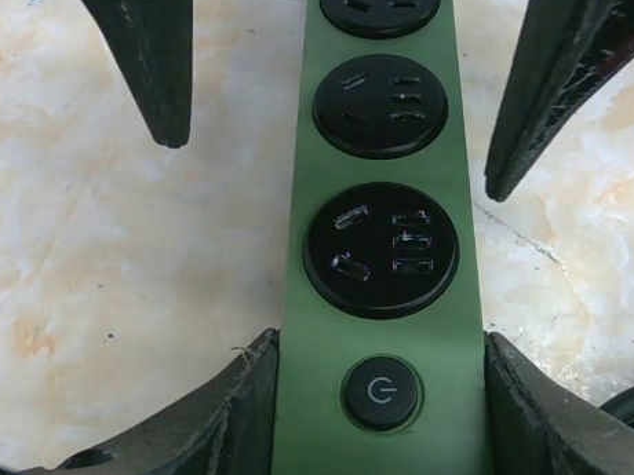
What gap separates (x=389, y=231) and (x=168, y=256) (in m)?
0.083

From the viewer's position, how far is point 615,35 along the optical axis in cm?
10.5

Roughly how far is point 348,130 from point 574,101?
0.055 m

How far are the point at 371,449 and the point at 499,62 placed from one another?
0.163 meters

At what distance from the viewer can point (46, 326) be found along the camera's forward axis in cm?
18.1

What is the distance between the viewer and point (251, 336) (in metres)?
0.177

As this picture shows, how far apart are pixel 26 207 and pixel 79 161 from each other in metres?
0.022

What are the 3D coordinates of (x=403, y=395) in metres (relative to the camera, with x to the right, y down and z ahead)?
(0.018, 0.032, 0.119)

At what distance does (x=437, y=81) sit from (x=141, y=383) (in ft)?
0.382

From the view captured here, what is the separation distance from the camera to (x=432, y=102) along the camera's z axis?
0.154 m

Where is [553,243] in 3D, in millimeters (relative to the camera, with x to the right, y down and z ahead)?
(77, 2, 186)

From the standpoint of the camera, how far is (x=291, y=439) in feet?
0.390

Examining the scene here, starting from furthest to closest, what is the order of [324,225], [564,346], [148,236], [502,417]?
[148,236] > [564,346] > [324,225] > [502,417]

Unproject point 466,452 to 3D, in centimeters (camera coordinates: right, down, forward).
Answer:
(3.0, 4.3, 11.4)

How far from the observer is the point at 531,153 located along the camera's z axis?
0.137 m

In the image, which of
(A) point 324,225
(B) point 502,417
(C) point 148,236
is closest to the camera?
(B) point 502,417

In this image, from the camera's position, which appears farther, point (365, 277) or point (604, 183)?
point (604, 183)

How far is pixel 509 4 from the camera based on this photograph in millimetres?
237

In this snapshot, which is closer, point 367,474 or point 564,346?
point 367,474

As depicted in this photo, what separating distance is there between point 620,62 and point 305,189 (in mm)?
75

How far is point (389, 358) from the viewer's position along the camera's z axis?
12.3cm

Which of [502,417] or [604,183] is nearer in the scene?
[502,417]

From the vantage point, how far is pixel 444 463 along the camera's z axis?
0.114m
